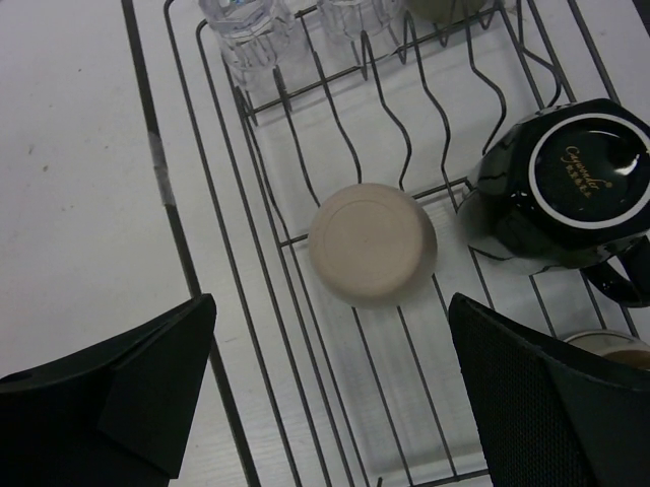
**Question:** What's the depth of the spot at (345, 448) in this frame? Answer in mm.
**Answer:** About 304mm.

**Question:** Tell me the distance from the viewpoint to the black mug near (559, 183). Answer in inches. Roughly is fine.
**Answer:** Roughly 6in from the viewpoint.

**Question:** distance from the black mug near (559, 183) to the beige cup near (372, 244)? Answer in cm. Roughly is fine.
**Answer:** About 8cm apart.

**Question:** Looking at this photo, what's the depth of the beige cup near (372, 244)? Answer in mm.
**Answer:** 177mm or so.

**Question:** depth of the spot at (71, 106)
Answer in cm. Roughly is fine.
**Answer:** Roughly 38cm.

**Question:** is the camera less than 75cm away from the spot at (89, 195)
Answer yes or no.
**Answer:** Yes.

